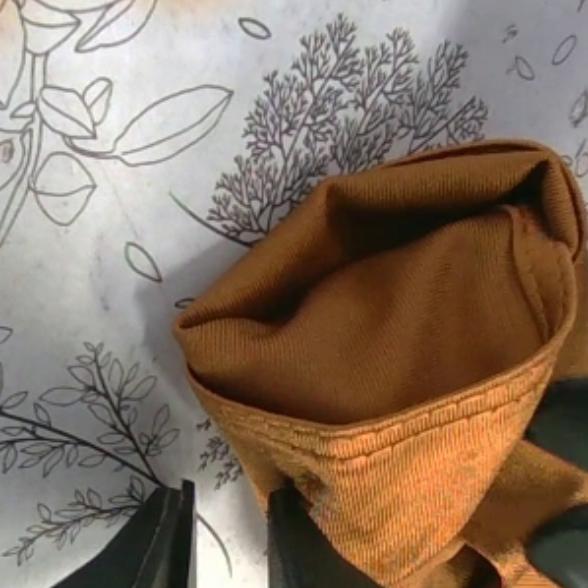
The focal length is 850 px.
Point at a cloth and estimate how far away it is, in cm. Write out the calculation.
Pixel: (380, 341)
Opposite edges: (208, 409), (550, 380)
Apparent span = √((550 - 208)² + (409 - 380)²) = 343 px
Real span ≈ 5.0 cm
Depth = focal length · real span / apparent span = 850 · 5.0 / 343 = 12.4 cm
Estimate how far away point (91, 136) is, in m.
0.11
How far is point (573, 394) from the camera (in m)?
0.14
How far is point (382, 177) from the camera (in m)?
0.14
